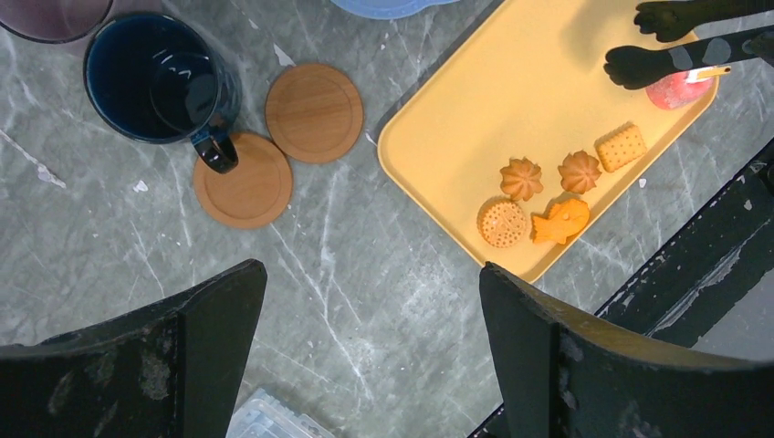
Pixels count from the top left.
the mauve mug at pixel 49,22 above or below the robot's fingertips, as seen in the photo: above
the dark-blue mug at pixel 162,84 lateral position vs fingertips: left: 7.6 inches
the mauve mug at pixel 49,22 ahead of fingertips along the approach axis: 8.4 inches
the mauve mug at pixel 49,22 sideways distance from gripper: left: 9.6 inches
